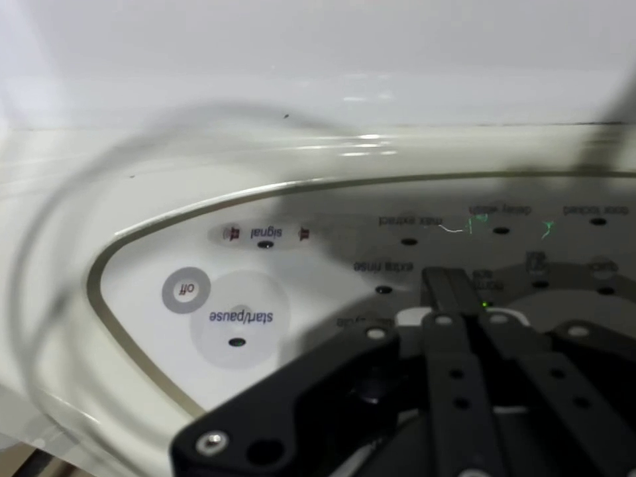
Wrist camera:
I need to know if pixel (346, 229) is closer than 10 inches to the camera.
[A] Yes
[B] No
A
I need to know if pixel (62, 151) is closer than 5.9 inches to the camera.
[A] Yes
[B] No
B
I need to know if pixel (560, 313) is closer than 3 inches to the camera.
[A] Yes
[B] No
B
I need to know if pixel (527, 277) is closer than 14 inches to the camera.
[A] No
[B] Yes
B
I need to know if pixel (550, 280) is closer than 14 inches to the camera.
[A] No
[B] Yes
B
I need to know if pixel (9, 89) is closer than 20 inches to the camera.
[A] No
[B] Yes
B
